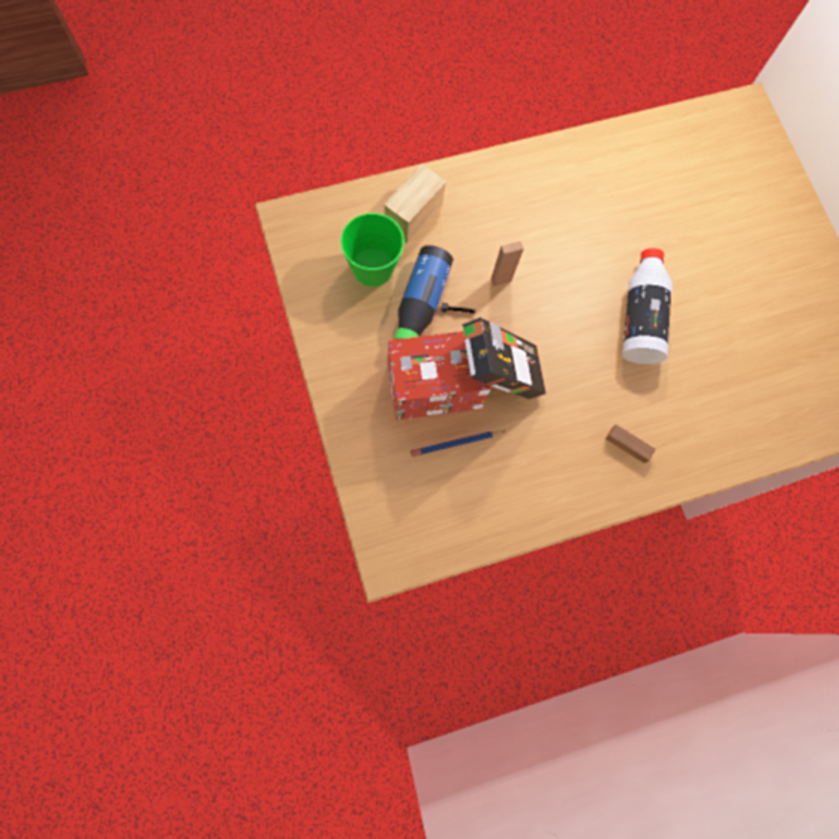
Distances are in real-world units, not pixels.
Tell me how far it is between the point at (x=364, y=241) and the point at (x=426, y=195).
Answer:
Roughly 3.9 in
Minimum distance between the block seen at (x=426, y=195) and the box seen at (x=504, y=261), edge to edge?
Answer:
Roughly 4.6 in
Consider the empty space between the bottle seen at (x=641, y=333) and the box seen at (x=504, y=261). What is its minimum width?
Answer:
Roughly 5.9 in
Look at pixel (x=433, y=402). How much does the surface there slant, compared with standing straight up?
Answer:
Roughly 1 deg
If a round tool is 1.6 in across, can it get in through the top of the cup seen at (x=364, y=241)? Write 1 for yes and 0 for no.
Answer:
1
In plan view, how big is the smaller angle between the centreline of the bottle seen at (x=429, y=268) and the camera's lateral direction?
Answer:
Roughly 72 deg
